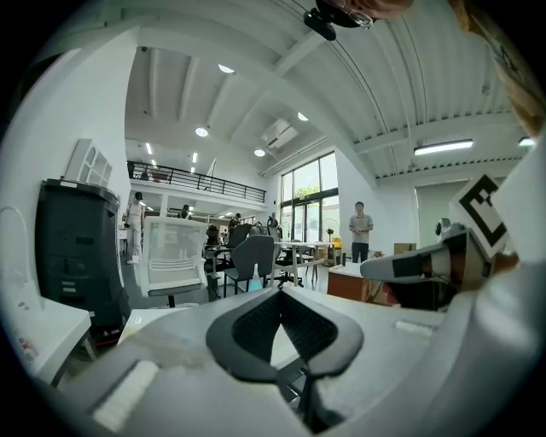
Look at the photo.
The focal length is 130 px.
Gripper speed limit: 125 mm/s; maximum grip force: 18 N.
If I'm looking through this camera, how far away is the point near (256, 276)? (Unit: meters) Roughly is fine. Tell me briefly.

Roughly 0.6 metres.

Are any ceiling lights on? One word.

Yes

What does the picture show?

A fisheye view of a bright, high-ceilinged room with office chairs, tables, a large window and people standing in the background, with a dark gripper in the foreground.

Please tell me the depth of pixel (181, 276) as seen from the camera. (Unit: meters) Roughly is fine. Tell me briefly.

I'd say 0.8 metres.

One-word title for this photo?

Workspace

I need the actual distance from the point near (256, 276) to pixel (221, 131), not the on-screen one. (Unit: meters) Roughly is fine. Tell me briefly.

It's about 6.6 metres.

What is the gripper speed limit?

125 mm/s

